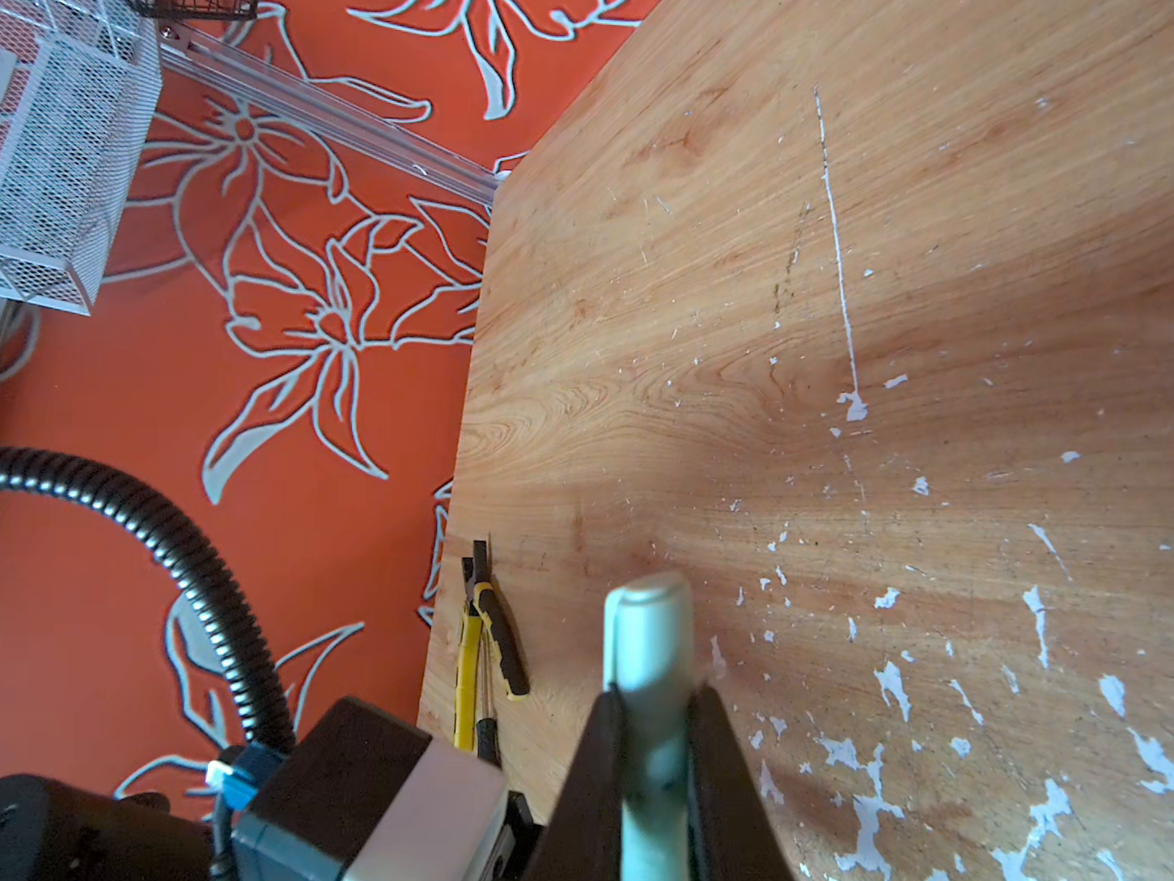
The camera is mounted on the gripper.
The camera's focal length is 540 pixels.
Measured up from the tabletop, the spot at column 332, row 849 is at 188 mm.
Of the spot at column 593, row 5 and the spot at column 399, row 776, the spot at column 399, row 776 is higher.
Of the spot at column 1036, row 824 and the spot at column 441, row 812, the spot at column 1036, row 824 is lower.
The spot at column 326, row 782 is 189 mm above the tabletop.
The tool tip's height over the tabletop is 152 mm.
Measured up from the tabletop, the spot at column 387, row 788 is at 178 mm.
